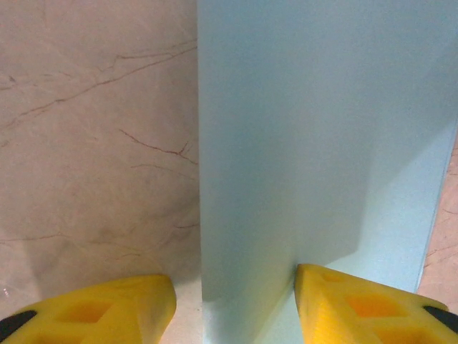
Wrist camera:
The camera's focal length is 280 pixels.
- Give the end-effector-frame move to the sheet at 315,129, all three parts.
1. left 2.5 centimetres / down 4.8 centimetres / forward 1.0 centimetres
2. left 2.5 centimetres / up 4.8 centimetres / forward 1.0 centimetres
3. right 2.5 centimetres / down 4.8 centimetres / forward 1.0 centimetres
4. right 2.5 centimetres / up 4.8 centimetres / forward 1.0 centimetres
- 4. right 2.5 centimetres / up 4.8 centimetres / forward 1.0 centimetres
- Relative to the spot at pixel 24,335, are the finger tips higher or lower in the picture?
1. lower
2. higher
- 2. higher
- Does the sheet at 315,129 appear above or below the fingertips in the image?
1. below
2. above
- 2. above
